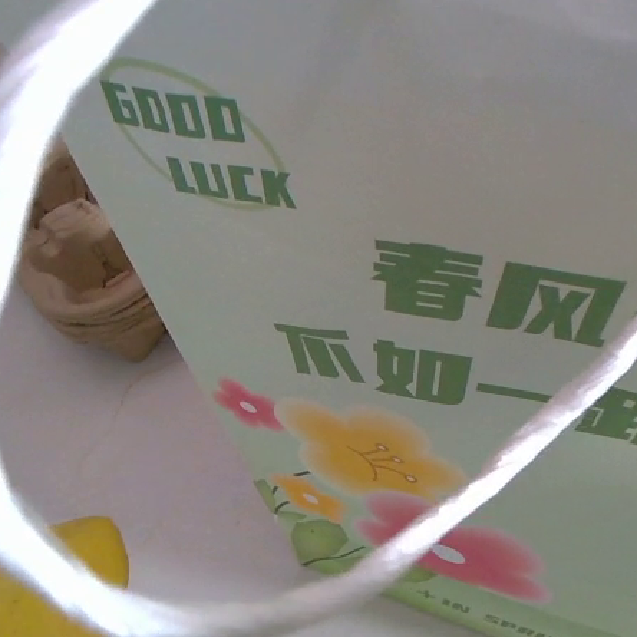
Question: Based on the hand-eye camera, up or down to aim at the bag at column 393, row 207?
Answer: up

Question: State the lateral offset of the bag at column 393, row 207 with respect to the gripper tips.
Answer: left 0.1 centimetres

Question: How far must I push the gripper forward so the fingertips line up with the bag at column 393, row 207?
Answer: 2.0 centimetres

